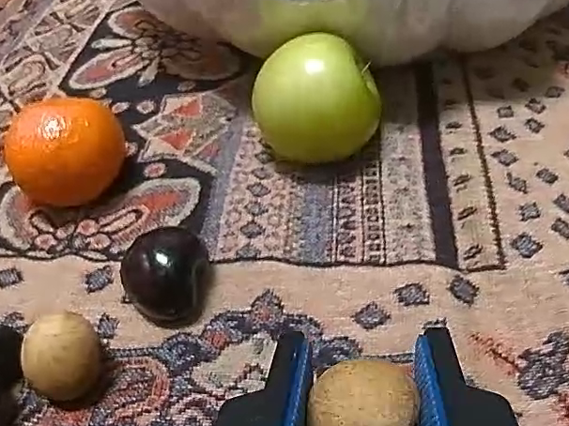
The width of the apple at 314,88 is 44 mm.
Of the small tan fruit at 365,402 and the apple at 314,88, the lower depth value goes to the small tan fruit.
